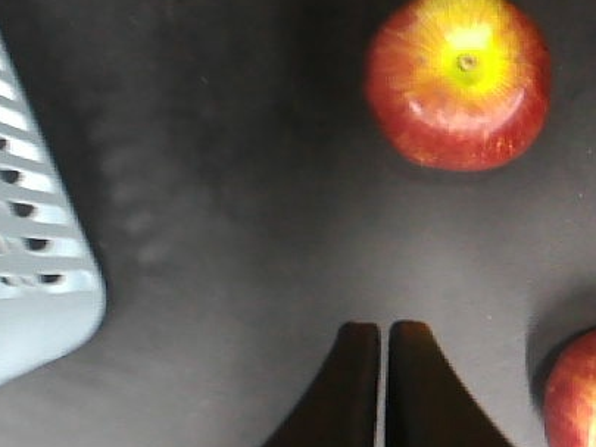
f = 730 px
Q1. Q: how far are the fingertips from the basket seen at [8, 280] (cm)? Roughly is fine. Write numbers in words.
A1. twenty-one centimetres

